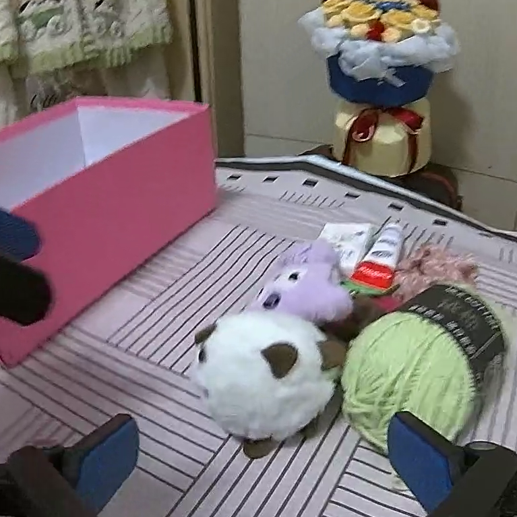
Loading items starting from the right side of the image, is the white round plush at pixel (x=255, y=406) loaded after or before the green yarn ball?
after
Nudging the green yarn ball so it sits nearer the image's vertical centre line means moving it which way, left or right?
left
